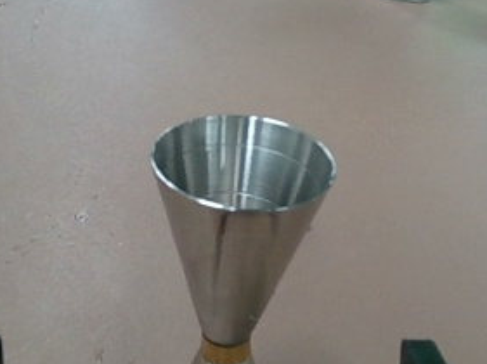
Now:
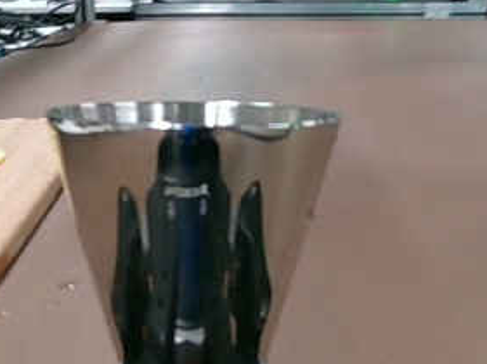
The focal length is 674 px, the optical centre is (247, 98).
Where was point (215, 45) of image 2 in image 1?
out of view
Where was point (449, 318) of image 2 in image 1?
[237, 37]
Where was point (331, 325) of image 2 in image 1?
[164, 34]
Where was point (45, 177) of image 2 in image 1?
out of view
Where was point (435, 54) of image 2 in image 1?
out of view
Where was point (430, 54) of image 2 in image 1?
out of view
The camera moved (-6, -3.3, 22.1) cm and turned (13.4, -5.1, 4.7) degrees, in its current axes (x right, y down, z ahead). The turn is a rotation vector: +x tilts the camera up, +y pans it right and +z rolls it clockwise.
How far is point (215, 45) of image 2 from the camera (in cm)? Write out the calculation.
In image 1: out of view, so can't triangulate
Depth by eye: about 129.2 cm
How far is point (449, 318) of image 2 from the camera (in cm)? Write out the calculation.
In image 1: (237, 37)
Lens distortion: small
With the camera's turn undone = (237, 37) rotated by (-13.4, 5.1, -4.7) degrees = (299, 194)
Disparity in x = 299 - 449 = -150 px
Pixels from centre = 299 - 247 = 52 px
Depth = (focal length * move right - pixels from centre * move ahead) / disparity = (674 * (-6) - 52 * 22.1) / (-150) = (-4044 - 1149.2) / (-150) = -5193.2 / (-150) = 34.6 cm
